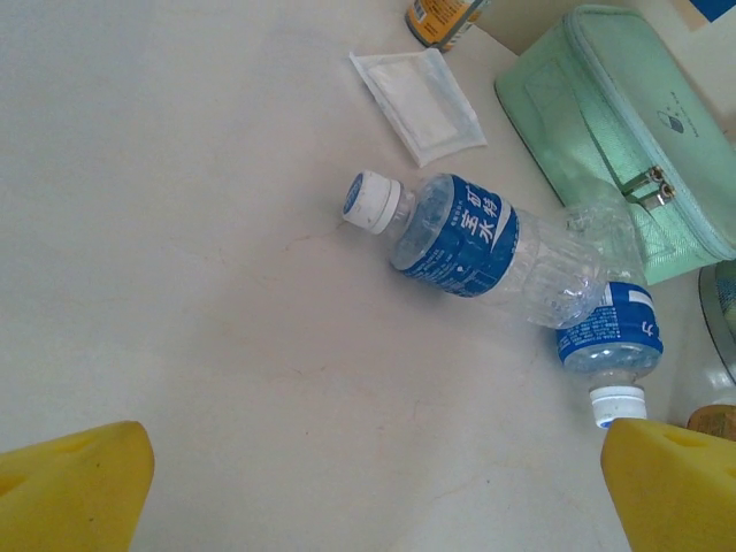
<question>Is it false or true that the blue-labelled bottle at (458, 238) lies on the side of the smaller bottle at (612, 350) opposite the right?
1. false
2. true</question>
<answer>2. true</answer>
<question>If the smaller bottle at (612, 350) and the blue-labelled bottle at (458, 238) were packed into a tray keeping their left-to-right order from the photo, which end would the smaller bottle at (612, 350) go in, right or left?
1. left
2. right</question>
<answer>2. right</answer>
